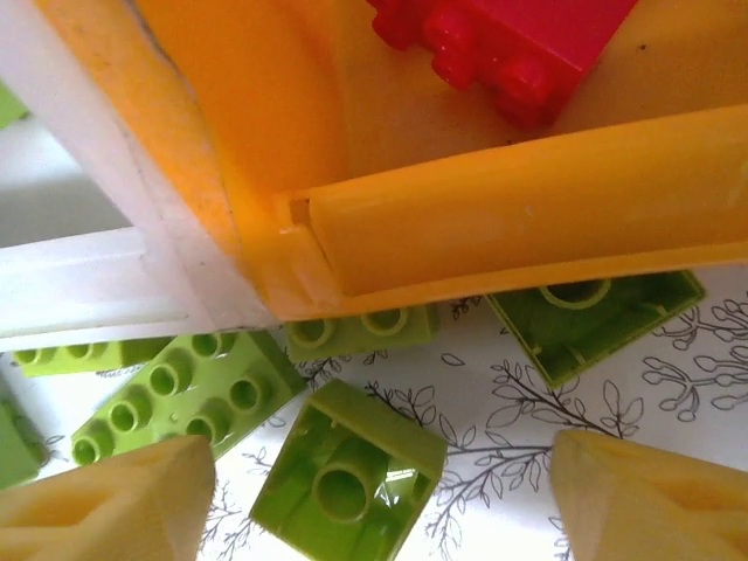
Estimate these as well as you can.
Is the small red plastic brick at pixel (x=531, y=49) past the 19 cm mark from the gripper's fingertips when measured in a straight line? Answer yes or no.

No

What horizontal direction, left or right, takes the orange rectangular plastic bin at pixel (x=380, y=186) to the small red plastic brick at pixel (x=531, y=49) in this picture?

Right

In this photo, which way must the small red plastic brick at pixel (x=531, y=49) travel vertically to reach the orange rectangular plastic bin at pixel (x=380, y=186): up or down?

Down

